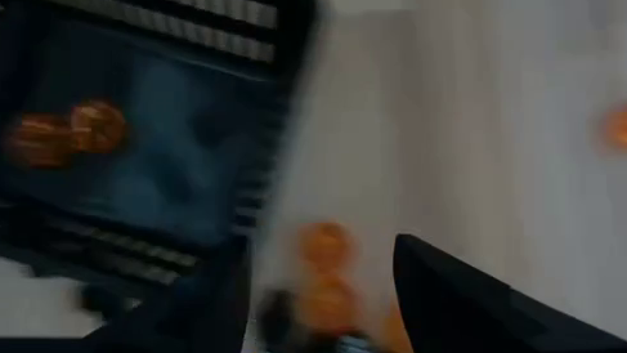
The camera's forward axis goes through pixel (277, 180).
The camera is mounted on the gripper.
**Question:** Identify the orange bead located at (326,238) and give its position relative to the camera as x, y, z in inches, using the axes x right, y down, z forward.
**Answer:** (0.7, 1.0, 7.1)

